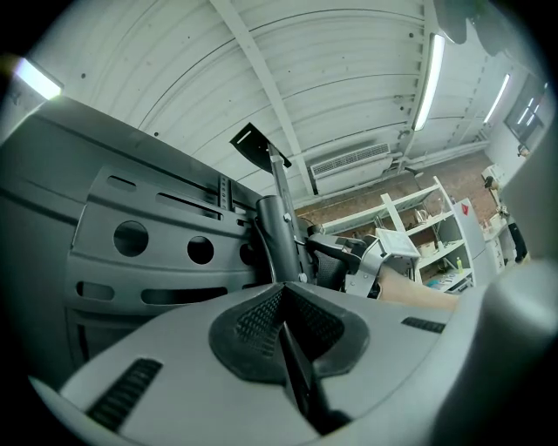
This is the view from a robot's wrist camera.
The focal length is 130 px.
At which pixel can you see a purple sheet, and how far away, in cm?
can't see any purple sheet

At which pixel can you see a post, and how far away, in cm?
column 277, row 235, 18 centimeters

Camera distance of the spot at pixel column 201, row 115? Measure in cm.
106

Check which of the spot at pixel column 381, row 202 and the spot at pixel column 329, row 263 is farther from the camera.
spot at pixel column 381, row 202

